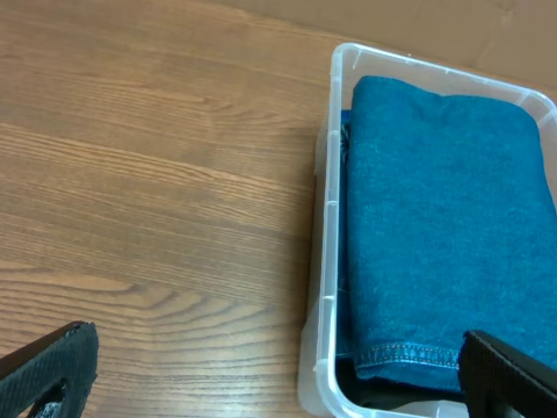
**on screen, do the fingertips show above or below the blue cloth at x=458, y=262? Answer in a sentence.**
In the picture, the fingertips are below the blue cloth at x=458, y=262.

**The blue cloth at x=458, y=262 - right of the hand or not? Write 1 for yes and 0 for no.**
1

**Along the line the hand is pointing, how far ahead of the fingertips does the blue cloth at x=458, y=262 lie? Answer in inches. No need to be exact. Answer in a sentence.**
The blue cloth at x=458, y=262 lies ahead of the gripper tips, along the gripper axis, by 7 inches.

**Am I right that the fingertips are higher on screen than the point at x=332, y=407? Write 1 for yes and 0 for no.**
1.

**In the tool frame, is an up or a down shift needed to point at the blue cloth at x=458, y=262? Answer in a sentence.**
In the gripper's own frame, pointing straight at the blue cloth at x=458, y=262 requires the gripper to move down.

